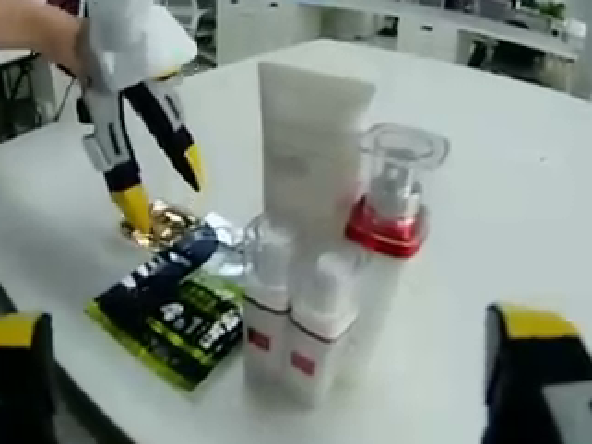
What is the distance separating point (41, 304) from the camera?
26.0 cm

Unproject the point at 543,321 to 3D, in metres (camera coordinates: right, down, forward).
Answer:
(0.069, 0.032, 0.092)

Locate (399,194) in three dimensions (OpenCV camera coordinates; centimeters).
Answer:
(4.5, -1.1, 16.6)

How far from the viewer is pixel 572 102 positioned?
0.823m

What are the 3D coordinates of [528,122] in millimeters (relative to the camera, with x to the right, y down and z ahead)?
(472, -174, 661)

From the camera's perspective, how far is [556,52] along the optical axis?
5.806 feet

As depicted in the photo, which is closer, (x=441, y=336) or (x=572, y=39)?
(x=441, y=336)

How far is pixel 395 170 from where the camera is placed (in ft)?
0.529

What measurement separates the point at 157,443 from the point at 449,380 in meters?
0.190

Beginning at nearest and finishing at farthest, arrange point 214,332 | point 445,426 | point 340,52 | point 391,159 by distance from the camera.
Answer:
point 391,159 < point 445,426 < point 214,332 < point 340,52

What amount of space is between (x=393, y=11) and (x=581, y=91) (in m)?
1.487

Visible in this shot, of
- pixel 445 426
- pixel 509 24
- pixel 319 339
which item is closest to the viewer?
pixel 319 339

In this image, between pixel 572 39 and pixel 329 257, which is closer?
pixel 329 257

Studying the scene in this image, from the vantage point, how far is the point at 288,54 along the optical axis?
980mm

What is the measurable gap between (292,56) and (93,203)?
75.7 centimetres

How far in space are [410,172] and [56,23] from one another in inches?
11.32

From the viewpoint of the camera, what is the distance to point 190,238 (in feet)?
1.144

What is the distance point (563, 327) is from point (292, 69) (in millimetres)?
153

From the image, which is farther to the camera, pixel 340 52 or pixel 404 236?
pixel 340 52

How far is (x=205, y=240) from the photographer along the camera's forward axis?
34.8cm

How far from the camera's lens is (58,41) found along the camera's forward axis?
0.242m

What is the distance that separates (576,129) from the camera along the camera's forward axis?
0.649m

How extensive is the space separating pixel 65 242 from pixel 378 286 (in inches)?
11.54
